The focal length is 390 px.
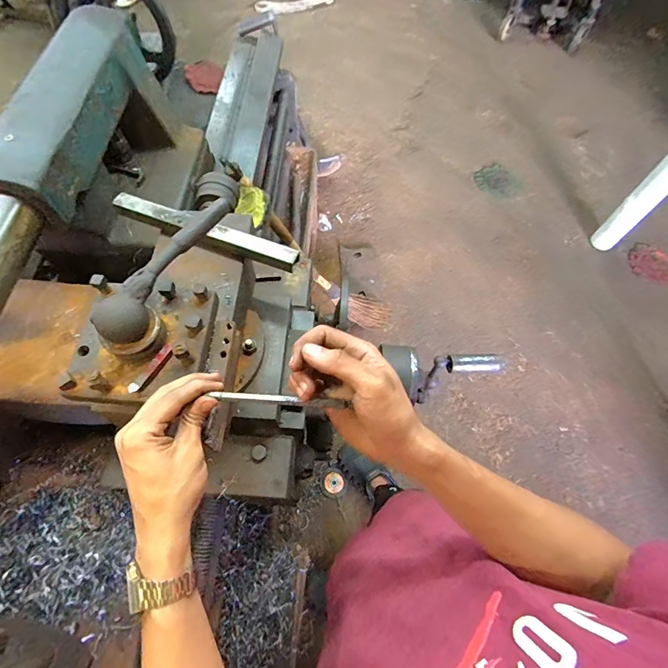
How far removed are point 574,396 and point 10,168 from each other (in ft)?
5.839

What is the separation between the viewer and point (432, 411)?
4.922 ft

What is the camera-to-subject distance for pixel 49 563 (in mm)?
618

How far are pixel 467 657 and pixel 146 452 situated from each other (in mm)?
275

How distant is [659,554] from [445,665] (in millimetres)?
180

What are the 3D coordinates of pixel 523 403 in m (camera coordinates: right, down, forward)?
(0.742, 0.277, 1.542)

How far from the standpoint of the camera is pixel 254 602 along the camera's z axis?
863mm

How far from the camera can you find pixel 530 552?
0.333 meters

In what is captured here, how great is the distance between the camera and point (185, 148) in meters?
0.826

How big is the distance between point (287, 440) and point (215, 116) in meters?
0.885

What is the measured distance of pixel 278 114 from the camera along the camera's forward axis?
118.6cm

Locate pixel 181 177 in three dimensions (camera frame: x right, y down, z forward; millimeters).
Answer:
(-317, -322, 796)

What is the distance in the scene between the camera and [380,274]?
169.2 cm

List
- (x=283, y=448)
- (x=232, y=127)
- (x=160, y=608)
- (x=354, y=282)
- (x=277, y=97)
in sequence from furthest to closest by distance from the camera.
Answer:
(x=354, y=282)
(x=277, y=97)
(x=232, y=127)
(x=283, y=448)
(x=160, y=608)

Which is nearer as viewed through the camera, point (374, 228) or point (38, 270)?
point (38, 270)

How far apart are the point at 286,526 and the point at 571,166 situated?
7.612 feet

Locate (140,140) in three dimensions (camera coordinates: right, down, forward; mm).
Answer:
(-392, -390, 776)

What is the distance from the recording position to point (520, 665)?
237 millimetres

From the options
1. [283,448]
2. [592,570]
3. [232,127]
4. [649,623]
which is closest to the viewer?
[649,623]

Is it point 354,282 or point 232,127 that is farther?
point 354,282

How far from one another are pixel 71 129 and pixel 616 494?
184.4 centimetres

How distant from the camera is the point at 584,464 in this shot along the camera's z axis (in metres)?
1.443

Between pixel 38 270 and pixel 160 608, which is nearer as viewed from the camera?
pixel 160 608
